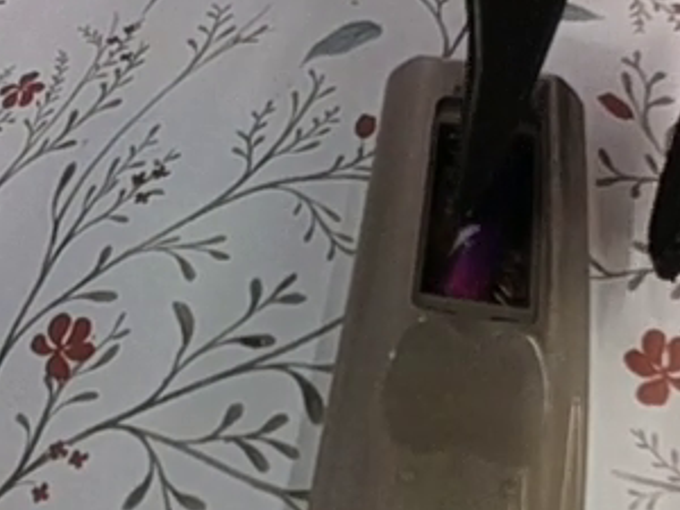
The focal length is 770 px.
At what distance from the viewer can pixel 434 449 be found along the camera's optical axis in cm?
12.6

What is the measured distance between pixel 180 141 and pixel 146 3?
0.064 metres

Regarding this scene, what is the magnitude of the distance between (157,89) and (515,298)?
0.117 meters

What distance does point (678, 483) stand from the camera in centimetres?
14.3

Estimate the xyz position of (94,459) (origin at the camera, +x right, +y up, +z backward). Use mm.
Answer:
(-50, -41, -147)

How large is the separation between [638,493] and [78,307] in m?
0.127

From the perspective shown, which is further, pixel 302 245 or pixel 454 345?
pixel 302 245

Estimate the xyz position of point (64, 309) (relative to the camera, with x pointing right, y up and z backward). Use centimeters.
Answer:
(-6.2, -1.2, -16.7)

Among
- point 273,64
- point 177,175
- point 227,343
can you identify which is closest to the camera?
point 227,343

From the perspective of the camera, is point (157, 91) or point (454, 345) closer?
point (454, 345)

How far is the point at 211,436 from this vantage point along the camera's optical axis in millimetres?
150

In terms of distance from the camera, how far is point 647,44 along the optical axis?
220mm

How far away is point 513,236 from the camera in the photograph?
15.4cm

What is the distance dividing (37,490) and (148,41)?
134mm

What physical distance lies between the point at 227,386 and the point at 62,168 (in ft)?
0.255

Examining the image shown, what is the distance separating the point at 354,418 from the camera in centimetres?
13.2

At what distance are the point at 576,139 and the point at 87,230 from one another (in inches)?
4.62

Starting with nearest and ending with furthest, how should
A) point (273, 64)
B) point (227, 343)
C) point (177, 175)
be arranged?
point (227, 343)
point (177, 175)
point (273, 64)

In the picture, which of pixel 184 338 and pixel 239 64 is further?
pixel 239 64

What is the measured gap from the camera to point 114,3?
0.756ft

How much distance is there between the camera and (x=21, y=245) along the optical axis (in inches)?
6.98

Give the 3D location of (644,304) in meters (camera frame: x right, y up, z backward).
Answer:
(0.070, -0.011, -0.167)

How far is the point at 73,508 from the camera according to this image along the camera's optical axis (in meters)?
0.141
